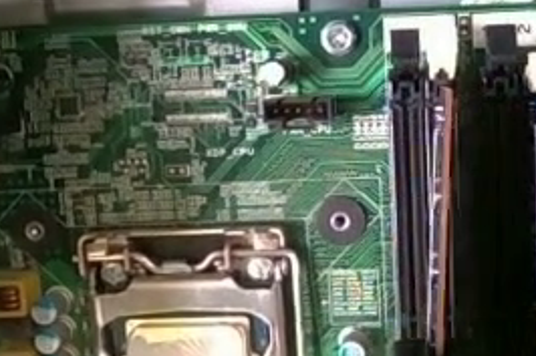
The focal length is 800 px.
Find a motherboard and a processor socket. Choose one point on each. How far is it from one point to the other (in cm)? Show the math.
Motherboard: pixel (39, 256), depth: about 19.3 cm
Processor socket: pixel (196, 304), depth: about 19.0 cm
Difference across the image: about 4.1 cm
Depth difference = 19.3 - 19.0 = 0.3 cm
Straight-line distance = sqrt(difference across the image^2 + depth difference^2) = sqrt(4.1^2 + 0.3^2) = 4.1 cm
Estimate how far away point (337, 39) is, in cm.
18.4
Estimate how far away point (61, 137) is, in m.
0.190
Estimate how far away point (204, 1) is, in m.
0.190
